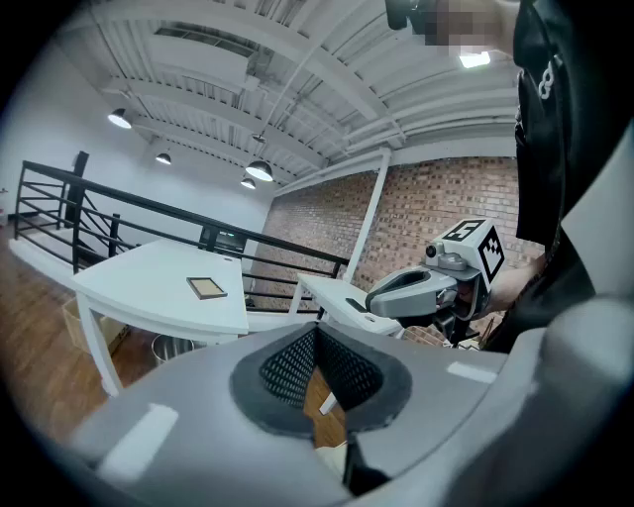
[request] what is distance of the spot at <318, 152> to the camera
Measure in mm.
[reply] Looking through the camera, the spot at <318, 152> is about 2944 millimetres away.
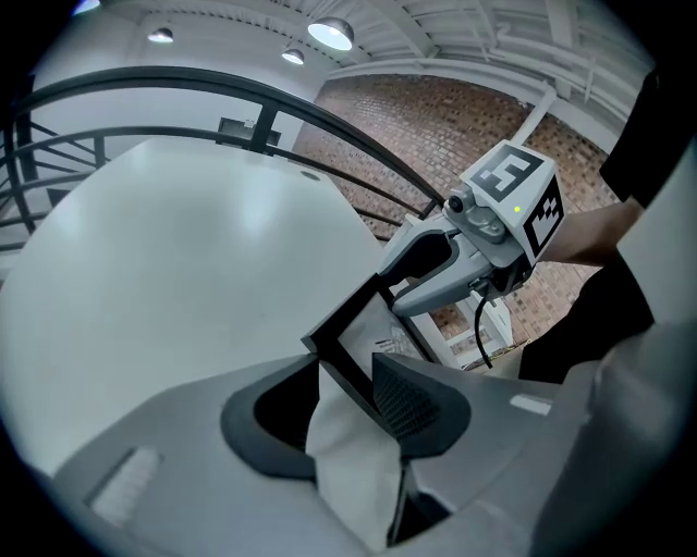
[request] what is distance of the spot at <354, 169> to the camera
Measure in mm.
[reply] Looking through the camera, the spot at <354, 169> is about 2375 millimetres away.
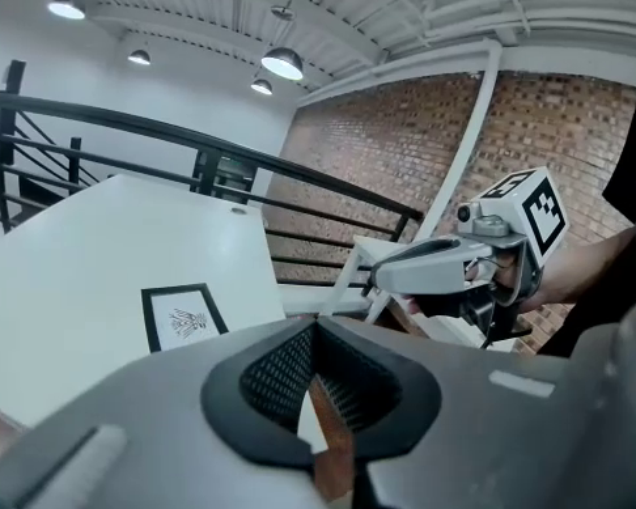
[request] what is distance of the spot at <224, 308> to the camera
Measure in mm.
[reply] Looking through the camera, the spot at <224, 308> is about 332 millimetres away.
